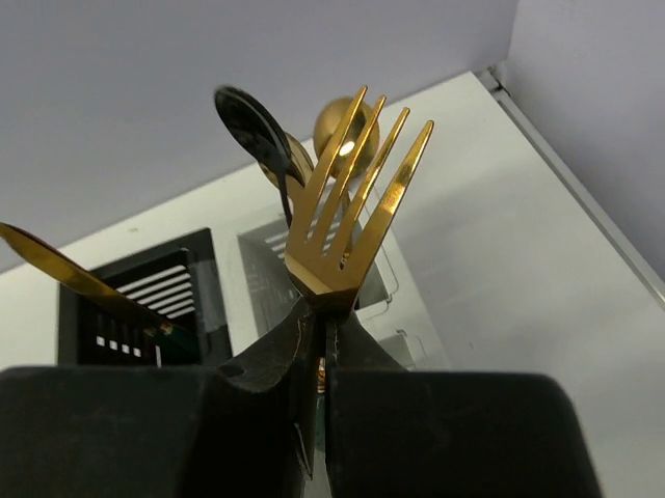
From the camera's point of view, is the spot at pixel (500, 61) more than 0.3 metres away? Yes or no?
yes
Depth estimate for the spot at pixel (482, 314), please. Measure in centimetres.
33.2 centimetres
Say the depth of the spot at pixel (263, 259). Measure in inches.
10.6 inches
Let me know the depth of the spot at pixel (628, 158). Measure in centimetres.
34.4 centimetres
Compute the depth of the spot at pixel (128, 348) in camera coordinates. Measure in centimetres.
26.7 centimetres
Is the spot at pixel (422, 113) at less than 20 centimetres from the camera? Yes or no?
no
